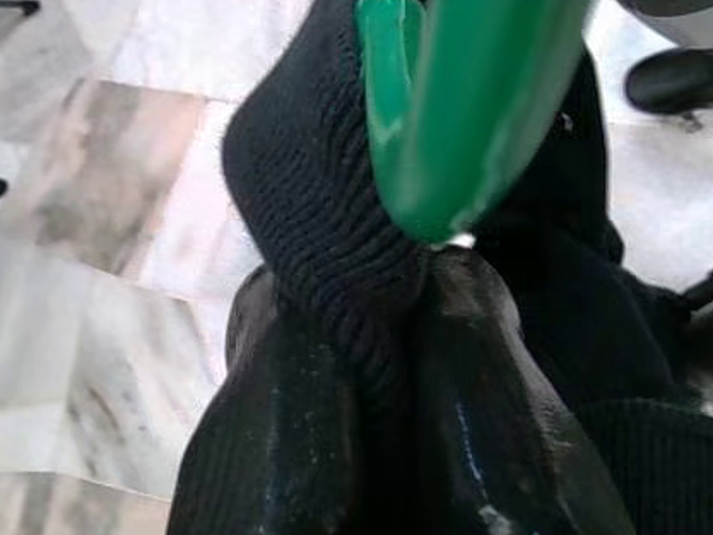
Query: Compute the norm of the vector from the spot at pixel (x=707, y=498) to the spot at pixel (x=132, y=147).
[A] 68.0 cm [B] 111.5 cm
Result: B
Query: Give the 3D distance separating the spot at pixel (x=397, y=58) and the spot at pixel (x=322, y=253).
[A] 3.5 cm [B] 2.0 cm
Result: B
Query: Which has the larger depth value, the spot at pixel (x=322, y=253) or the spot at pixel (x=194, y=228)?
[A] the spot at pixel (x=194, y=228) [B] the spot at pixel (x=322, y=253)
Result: A
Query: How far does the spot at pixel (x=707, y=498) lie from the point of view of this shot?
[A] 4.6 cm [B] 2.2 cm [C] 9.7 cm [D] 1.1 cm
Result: C
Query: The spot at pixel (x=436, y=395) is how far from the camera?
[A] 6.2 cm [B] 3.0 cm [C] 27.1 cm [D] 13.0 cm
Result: A
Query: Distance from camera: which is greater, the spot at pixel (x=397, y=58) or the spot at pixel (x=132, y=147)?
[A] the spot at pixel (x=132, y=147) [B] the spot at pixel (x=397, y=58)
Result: A
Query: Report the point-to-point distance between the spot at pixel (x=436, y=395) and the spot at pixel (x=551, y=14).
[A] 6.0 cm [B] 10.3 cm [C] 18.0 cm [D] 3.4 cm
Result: D
